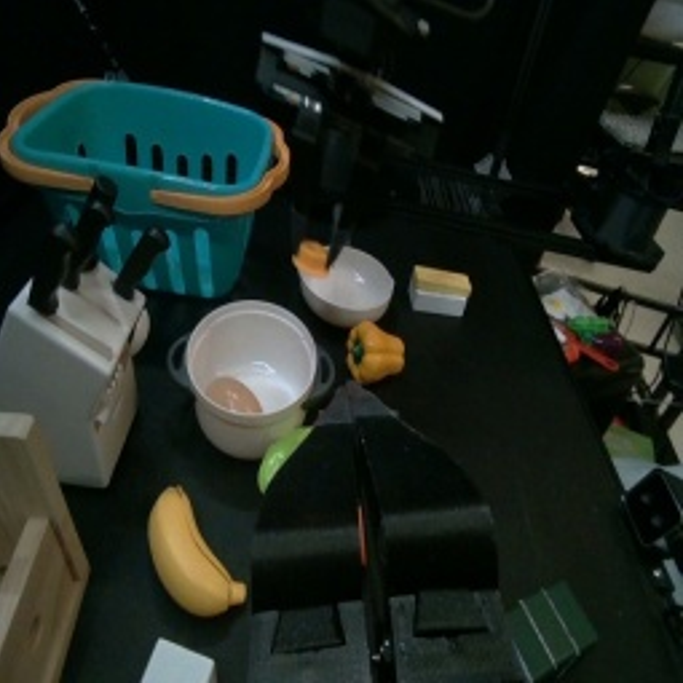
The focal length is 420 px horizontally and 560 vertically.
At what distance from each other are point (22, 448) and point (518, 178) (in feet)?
2.818

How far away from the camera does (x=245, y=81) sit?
71.1 cm

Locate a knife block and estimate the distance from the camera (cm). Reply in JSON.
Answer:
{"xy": [70, 368], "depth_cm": 25.3}

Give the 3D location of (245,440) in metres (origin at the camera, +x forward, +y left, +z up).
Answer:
(0.333, 0.076, -0.059)

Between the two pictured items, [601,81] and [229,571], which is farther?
[601,81]

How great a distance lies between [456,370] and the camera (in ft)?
1.533

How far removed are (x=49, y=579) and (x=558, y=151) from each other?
0.916 meters

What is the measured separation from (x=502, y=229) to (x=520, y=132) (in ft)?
0.792

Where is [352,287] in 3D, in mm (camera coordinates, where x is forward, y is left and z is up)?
(509, -13, 48)

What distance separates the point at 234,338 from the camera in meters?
0.389

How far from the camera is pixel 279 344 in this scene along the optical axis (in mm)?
399

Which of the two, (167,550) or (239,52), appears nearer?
(167,550)

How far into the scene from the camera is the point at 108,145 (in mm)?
471

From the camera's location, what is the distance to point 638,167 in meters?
0.643

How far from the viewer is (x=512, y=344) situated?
512mm

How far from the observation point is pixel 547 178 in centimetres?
84.8

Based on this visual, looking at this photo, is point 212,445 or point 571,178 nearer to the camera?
point 212,445

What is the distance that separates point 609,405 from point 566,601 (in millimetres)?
766
